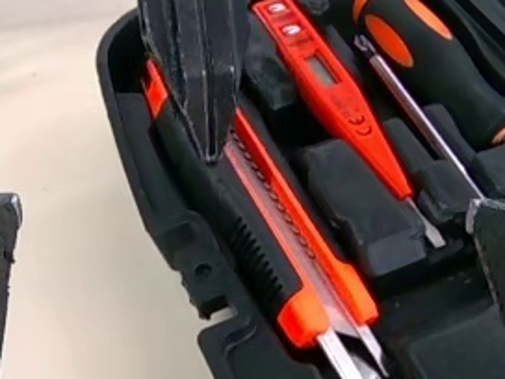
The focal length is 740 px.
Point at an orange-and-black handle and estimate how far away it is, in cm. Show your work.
Location: (405, 28)
Opposite edges: (405, 76), (454, 33)
Apparent span = √((454 − 405)² + (76 − 33)²) = 65 px
Real span ≈ 2.3 cm
Depth = focal length × real span ÷ apparent span = 740 × 2.3 ÷ 65 = 26.2 cm
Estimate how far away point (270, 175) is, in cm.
23.8
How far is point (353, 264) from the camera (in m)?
0.223
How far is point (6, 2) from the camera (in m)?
0.344
